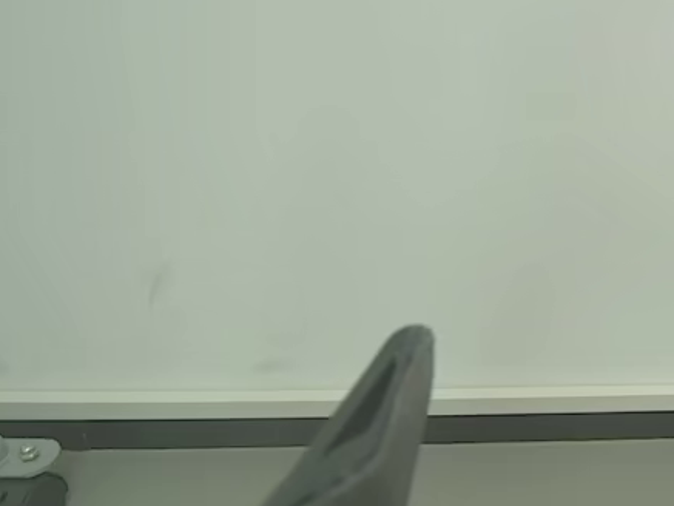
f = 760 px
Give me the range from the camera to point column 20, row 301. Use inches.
That's 32.8 inches.
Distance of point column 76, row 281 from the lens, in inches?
31.8 inches.
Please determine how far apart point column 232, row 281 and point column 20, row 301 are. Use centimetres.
Approximately 20.9 centimetres.
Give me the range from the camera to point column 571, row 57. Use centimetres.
Around 58.4 centimetres.
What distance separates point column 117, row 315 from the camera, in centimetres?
82.0 centimetres from the camera.
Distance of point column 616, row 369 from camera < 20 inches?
no
